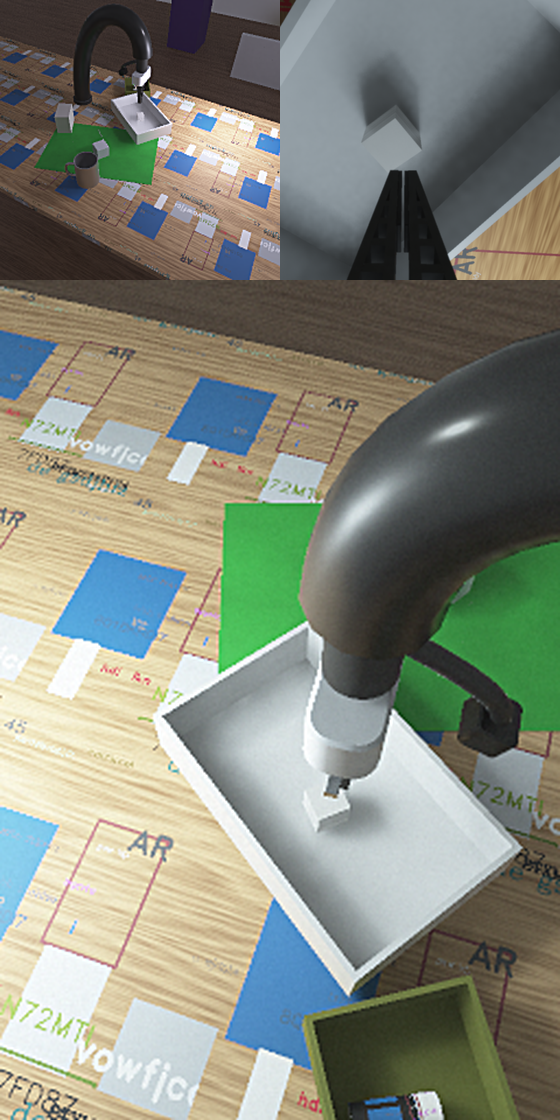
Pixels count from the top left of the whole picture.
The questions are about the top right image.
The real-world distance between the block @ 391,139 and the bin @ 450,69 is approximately 63 mm.
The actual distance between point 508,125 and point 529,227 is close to 105 mm.
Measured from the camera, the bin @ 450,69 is 201 mm away.
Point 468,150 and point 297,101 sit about 132 mm from each other.
